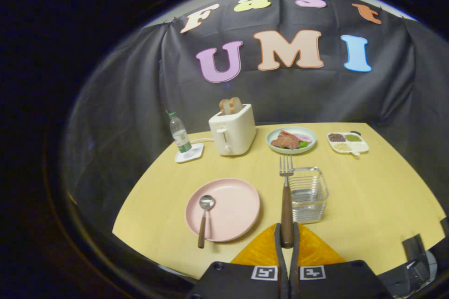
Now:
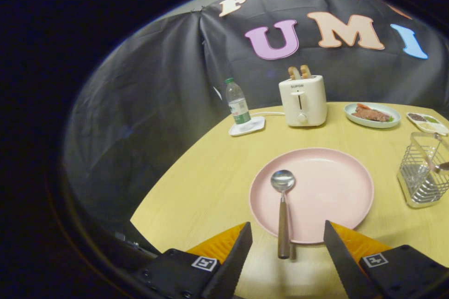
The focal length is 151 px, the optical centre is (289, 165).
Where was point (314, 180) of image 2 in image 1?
[227, 202]
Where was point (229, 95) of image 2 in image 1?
[172, 127]
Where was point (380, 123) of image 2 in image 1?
[291, 150]
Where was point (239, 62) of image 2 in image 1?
[188, 84]
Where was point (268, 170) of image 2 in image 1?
[197, 195]
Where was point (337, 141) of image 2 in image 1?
[251, 168]
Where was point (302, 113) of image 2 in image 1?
[227, 145]
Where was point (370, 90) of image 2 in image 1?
[304, 109]
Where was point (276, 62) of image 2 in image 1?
[220, 85]
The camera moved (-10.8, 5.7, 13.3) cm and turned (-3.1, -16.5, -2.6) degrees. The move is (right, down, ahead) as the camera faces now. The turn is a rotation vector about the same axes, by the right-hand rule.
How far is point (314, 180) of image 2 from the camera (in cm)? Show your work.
Match in image 1: (227, 202)
Lens distortion: too large to triangulate
Depth by eye ≈ 28.8 cm
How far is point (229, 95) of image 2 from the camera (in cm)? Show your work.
Match in image 1: (172, 127)
Lens distortion: too large to triangulate
Depth by eye ≈ 45.0 cm
